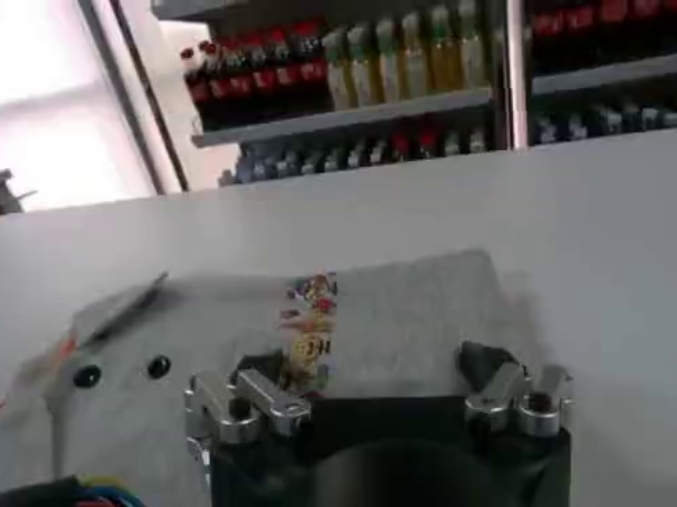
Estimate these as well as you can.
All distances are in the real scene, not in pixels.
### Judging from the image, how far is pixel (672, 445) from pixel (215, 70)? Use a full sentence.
Pixel (672, 445) and pixel (215, 70) are 1388 mm apart.

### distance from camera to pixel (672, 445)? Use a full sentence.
Pixel (672, 445) lies at roughly 170 mm from the camera.

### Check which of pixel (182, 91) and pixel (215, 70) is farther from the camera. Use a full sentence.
Measured from the camera, the farther of pixel (182, 91) and pixel (215, 70) is pixel (182, 91).

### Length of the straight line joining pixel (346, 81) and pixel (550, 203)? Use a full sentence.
The distance separating pixel (346, 81) and pixel (550, 203) is roughly 984 mm.

